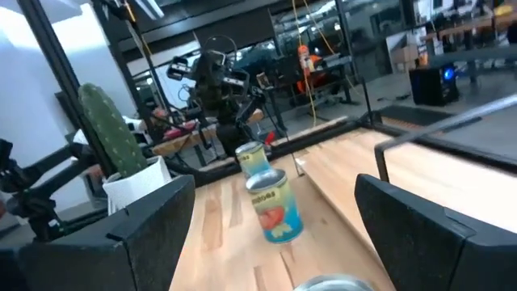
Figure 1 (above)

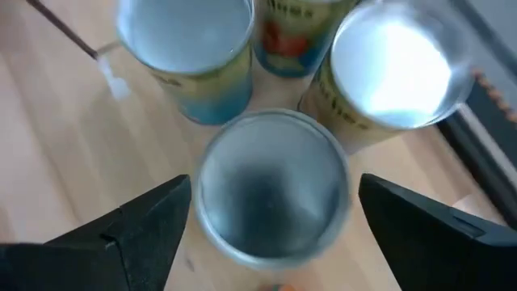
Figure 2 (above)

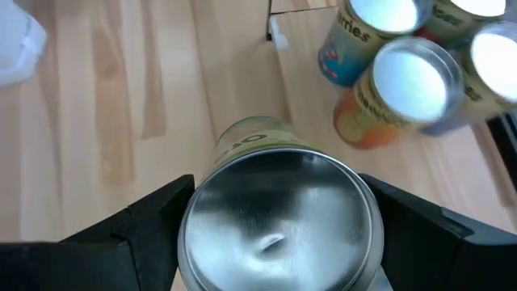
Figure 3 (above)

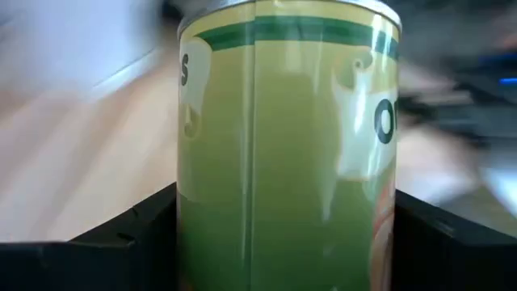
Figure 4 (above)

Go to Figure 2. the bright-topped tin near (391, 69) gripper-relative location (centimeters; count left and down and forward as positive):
-5.2, -4.7, 3.1
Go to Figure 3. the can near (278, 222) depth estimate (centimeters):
9.4
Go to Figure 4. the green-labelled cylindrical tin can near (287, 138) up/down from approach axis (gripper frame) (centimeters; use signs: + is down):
-3.6
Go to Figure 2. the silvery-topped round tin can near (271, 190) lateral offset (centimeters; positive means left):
0.5
